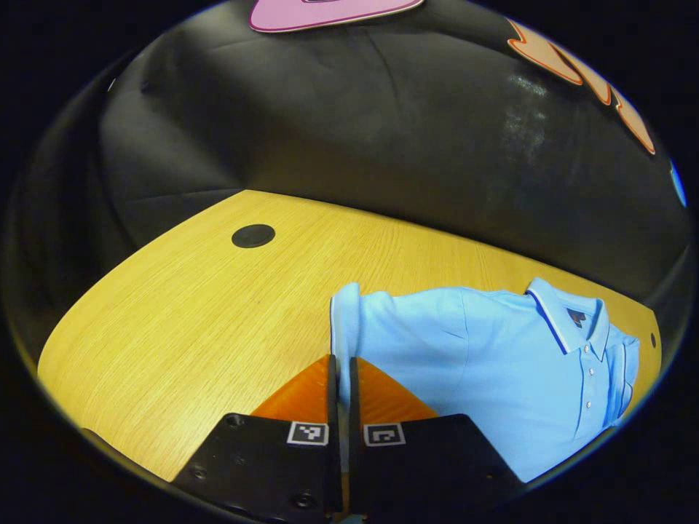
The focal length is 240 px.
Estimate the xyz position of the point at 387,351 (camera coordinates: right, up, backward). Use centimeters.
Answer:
(2.7, -7.2, -15.2)

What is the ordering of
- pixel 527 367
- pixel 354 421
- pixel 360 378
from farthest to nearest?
pixel 527 367
pixel 360 378
pixel 354 421

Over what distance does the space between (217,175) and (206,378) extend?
1.162 feet

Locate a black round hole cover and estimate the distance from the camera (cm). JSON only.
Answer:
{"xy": [253, 235], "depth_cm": 24.6}

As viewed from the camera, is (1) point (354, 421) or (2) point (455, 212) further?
(2) point (455, 212)

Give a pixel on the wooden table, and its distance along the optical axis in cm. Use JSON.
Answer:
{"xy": [171, 328], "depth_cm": 14.0}

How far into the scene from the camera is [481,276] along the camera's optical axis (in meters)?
0.23

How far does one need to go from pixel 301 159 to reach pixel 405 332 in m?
0.27

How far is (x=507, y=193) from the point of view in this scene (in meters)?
0.23

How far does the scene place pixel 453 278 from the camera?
0.738 feet

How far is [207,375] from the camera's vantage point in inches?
4.71

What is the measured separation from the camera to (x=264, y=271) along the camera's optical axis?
0.668ft

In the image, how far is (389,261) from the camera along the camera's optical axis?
0.23 metres

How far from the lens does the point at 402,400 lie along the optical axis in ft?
0.29

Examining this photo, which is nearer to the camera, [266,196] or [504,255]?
[504,255]

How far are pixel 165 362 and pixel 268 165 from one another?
0.30 m

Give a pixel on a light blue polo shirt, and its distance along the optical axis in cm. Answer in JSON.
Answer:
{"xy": [499, 356], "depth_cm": 15.1}

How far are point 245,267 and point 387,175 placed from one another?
7.94 inches

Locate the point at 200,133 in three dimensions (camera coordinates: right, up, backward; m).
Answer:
(-0.238, 0.238, -0.262)

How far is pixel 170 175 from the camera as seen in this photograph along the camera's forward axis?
307mm
